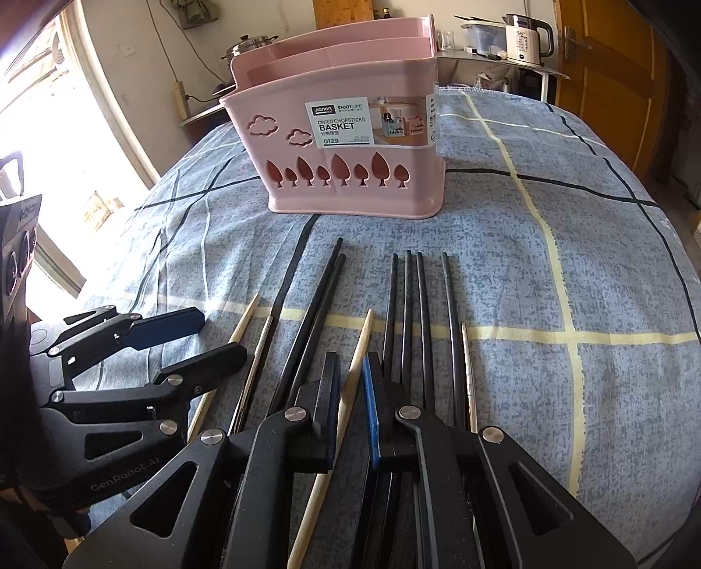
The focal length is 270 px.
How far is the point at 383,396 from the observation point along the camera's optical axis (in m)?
0.086

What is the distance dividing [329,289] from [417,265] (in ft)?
0.171

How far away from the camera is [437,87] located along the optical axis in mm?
115

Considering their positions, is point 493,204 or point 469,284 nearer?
point 469,284

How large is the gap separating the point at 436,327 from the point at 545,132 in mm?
330

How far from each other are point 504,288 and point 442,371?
0.195 ft

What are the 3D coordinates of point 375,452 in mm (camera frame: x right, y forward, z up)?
(8, 67, -45)

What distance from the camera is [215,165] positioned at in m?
0.318

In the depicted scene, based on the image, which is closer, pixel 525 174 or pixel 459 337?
pixel 459 337

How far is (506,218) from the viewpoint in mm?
158

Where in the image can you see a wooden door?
(613, 65)

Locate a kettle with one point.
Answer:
[523, 37]

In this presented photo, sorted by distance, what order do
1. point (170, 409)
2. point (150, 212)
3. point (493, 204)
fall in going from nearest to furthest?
1. point (170, 409)
2. point (493, 204)
3. point (150, 212)

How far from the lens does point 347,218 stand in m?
0.188

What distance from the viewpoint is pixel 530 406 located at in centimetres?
9.5

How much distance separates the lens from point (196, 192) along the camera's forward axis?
0.920 feet

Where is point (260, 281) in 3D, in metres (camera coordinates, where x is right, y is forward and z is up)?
(-0.058, 0.171, 0.008)

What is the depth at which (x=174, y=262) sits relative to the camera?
204mm

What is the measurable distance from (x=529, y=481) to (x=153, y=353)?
0.712ft
